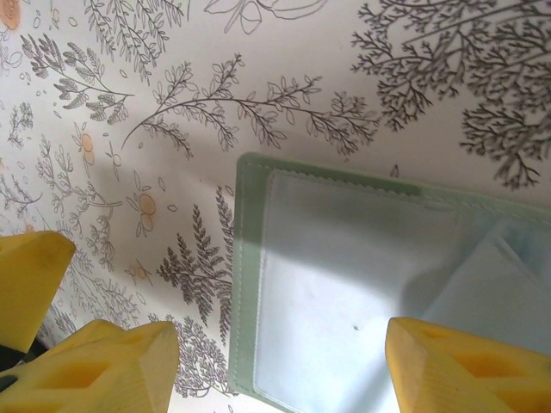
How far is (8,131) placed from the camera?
0.815ft

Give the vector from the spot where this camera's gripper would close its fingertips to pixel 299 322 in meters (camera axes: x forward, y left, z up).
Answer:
(0.037, -0.007, -0.009)

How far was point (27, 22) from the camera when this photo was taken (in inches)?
7.72

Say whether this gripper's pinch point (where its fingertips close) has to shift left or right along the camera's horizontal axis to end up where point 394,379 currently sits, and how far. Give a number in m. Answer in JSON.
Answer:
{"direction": "right", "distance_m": 0.030}

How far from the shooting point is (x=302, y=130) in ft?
0.366

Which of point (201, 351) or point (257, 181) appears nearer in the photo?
point (257, 181)

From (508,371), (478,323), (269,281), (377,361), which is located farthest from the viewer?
(269,281)

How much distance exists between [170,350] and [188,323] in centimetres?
9.0

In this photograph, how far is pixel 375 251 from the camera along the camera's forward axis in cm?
10.4

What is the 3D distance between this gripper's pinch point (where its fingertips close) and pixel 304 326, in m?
0.039

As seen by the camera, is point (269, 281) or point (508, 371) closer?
point (508, 371)

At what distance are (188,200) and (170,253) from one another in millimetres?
34

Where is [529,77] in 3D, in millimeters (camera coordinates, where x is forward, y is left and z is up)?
(76, -57, 30)

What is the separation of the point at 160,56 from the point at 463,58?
0.115 m

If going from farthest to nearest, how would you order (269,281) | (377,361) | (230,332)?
(230,332), (269,281), (377,361)

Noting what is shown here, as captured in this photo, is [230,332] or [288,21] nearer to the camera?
[288,21]

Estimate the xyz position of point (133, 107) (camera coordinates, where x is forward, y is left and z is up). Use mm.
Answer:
(158, 68, 47)

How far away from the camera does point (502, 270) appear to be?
0.085 meters

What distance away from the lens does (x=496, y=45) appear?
78 mm

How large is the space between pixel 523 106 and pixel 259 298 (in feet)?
0.360

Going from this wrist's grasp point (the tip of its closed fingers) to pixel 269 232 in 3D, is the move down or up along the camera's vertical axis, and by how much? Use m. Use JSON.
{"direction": "up", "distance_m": 0.025}

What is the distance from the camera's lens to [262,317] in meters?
0.142

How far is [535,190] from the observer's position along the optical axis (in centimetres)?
8.0

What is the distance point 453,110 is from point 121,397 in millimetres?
99

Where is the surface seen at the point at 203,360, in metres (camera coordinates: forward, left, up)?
(0.174, 0.039, -0.081)

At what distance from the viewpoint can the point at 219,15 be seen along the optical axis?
0.119 meters
